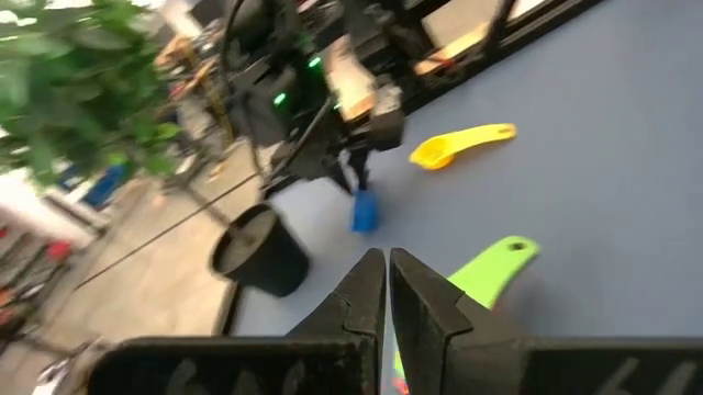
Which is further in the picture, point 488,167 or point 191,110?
point 191,110

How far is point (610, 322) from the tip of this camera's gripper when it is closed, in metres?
0.242

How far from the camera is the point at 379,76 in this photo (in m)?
0.606

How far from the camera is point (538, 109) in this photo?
45.3 cm

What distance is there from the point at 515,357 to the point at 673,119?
424mm

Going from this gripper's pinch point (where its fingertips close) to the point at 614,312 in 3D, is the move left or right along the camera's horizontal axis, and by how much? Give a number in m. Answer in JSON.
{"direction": "right", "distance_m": 0.182}

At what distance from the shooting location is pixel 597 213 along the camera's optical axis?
1.046 feet

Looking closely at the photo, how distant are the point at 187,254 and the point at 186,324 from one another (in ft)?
3.315

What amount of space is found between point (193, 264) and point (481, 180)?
3.176 metres

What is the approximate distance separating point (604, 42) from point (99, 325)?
444.3 cm

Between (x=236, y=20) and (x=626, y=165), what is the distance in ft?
1.375

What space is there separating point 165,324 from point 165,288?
53.9cm

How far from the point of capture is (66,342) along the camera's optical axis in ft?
10.563

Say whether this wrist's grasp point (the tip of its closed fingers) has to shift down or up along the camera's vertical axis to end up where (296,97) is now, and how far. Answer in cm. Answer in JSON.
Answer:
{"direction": "up", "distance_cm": 13.0}

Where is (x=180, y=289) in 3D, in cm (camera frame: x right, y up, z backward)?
(-146.2, -74.1, -297.4)

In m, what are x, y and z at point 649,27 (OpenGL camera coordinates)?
(0.363, 0.213, -0.433)

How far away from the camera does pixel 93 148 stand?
1.135ft

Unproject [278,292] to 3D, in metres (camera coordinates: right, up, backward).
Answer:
(-0.107, -0.128, -0.498)

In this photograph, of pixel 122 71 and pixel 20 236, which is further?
pixel 20 236

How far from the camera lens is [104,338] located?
322.6 centimetres

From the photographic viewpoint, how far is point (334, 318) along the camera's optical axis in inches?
2.49

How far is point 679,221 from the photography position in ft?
0.904

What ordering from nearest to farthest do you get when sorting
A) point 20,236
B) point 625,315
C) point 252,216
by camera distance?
point 625,315 → point 252,216 → point 20,236

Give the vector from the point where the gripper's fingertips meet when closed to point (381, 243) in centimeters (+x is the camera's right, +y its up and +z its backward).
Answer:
(2.5, -3.5, -35.3)

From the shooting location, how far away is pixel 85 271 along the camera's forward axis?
199.97 inches

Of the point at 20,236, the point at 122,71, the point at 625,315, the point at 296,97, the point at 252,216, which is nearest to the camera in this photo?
the point at 625,315

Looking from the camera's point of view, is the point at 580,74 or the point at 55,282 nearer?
the point at 580,74
